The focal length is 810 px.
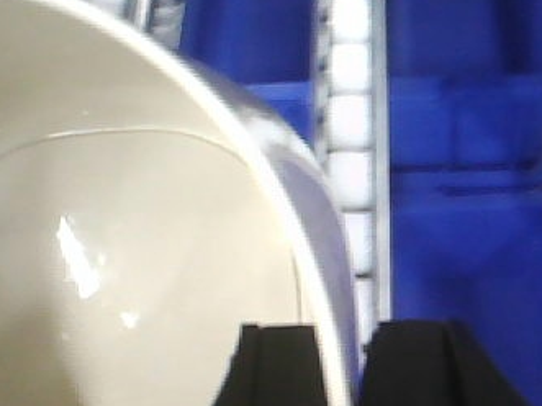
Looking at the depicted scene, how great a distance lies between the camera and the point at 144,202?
18.3 cm

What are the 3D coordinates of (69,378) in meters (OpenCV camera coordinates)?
(-0.044, 0.038, 0.187)

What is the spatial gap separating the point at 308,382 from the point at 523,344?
0.779 m

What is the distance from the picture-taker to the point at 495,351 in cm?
83.1

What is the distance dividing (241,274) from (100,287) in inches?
1.25

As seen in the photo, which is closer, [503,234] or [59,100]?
[59,100]

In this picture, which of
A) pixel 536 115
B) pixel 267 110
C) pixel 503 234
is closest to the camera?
pixel 267 110

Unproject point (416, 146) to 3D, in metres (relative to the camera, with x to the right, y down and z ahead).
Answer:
(0.141, -0.055, 0.778)

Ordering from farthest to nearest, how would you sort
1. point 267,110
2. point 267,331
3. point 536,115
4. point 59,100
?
point 536,115 > point 59,100 > point 267,110 > point 267,331

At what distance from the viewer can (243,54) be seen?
2.925 feet

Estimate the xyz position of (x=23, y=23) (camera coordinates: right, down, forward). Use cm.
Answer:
(-4.0, -2.9, 13.6)

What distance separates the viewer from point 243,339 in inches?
4.29

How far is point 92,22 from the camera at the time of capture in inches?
4.92

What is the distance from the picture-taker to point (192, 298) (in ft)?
0.603

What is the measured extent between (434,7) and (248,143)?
0.837 metres

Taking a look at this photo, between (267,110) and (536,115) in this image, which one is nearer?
(267,110)

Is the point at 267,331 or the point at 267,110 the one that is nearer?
the point at 267,331

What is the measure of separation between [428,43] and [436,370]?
81.2 cm

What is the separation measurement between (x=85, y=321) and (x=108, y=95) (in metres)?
0.053

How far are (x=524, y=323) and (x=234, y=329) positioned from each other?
0.713 m

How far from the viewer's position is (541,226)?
2.627 ft

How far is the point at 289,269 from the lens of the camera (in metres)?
0.175

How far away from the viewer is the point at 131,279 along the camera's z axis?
0.186 metres
